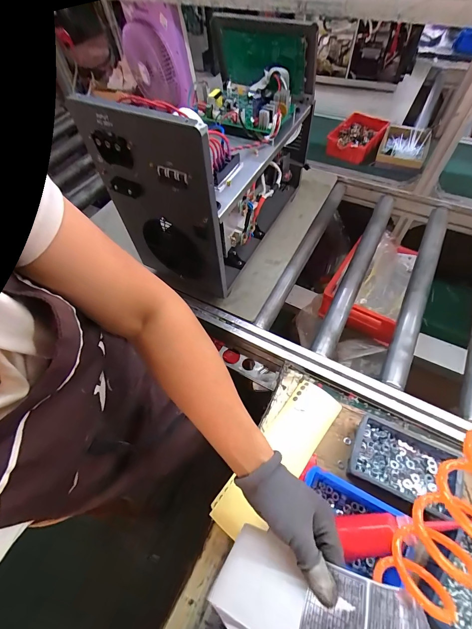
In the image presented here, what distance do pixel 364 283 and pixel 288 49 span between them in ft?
2.086

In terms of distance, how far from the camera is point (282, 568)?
0.951 feet

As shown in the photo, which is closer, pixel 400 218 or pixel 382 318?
pixel 382 318

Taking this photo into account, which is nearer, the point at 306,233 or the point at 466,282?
the point at 306,233

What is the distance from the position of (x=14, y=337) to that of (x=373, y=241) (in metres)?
0.794

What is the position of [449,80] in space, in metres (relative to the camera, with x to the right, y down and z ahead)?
(0.977, -1.069, 1.304)

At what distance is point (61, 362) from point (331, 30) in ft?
5.600

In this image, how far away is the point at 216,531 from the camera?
0.425 meters

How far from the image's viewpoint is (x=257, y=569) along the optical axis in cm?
29.6

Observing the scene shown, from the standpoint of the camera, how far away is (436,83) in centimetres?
138.3

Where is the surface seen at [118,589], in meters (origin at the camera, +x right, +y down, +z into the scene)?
(-0.426, 0.996, 1.031)

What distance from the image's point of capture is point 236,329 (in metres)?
0.633

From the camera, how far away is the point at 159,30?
3.109 feet

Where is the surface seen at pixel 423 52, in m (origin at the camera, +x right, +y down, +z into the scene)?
(0.902, -1.265, 1.374)

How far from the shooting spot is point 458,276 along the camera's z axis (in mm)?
1322

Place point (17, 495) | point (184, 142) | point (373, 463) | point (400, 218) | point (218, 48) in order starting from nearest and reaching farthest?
point (17, 495)
point (184, 142)
point (373, 463)
point (218, 48)
point (400, 218)

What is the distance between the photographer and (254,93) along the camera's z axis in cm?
62.8

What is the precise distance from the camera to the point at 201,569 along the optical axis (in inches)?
16.06

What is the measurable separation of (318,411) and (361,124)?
3.327ft

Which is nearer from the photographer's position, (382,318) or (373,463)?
(373,463)

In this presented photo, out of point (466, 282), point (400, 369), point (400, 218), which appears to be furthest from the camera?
point (466, 282)

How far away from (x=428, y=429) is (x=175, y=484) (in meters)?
1.022

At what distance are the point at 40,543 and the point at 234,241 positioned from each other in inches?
52.45
